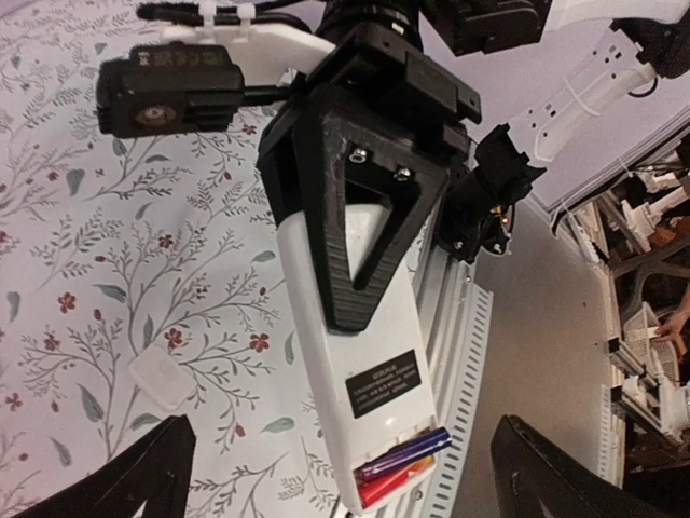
The point at (174,97) is it farther from camera than the point at (552,493)?
Yes.
The point at (270,278): how much farther than the point at (280,218)? (in inches)
Roughly 7.3 inches.
